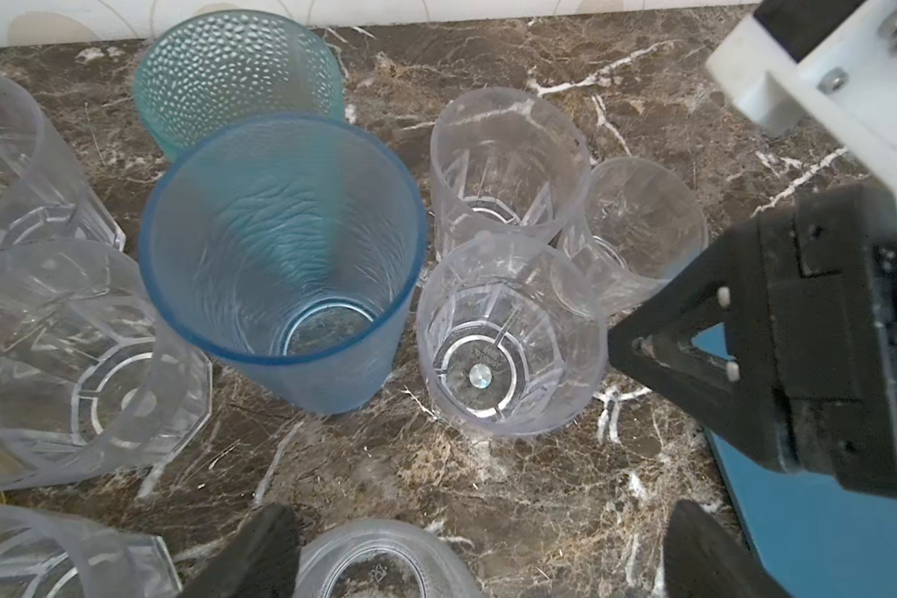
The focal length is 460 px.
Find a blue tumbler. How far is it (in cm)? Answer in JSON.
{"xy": [285, 223], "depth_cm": 20.4}
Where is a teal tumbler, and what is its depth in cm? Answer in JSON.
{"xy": [235, 63], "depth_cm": 21.9}
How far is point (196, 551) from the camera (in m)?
0.220
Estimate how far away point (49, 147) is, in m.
0.201
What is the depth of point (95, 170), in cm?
28.5
